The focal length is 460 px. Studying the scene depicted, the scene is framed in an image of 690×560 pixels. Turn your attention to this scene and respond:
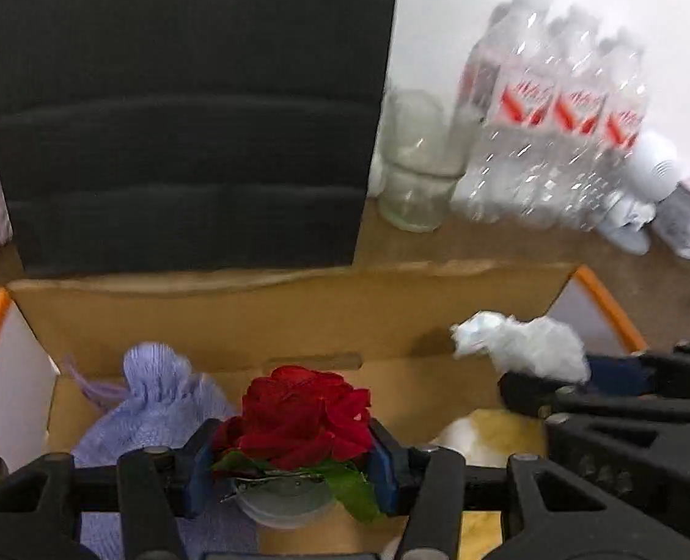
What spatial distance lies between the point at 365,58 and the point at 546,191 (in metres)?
0.271

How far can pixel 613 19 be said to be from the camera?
346 millimetres

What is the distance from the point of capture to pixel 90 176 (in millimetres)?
259

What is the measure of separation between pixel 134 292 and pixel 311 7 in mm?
181

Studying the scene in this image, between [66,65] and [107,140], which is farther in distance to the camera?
[107,140]

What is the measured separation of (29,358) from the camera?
7.55 inches

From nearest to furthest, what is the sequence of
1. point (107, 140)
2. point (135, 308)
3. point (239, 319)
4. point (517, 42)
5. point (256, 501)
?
1. point (256, 501)
2. point (135, 308)
3. point (239, 319)
4. point (107, 140)
5. point (517, 42)

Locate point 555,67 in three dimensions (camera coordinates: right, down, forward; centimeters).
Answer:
(18.8, -18.8, 34.1)

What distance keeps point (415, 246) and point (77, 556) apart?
355mm

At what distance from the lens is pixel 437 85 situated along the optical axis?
0.386 m

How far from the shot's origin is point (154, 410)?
16.8 centimetres

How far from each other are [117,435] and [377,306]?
143 mm

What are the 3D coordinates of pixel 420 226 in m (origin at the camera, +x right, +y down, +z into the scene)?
(0.067, -0.048, 0.399)

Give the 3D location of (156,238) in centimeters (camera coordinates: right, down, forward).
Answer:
(-12.9, -3.0, 29.7)

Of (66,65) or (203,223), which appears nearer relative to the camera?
(66,65)

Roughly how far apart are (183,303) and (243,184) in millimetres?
109

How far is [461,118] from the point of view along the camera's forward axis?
0.383 m

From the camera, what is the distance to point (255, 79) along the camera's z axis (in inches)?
9.70

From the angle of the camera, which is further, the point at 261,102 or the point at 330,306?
the point at 261,102

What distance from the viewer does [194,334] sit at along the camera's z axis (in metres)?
0.225

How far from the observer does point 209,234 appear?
305mm

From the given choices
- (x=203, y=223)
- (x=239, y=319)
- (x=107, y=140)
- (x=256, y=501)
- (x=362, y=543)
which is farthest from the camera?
(x=203, y=223)

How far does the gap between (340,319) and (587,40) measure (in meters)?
0.344
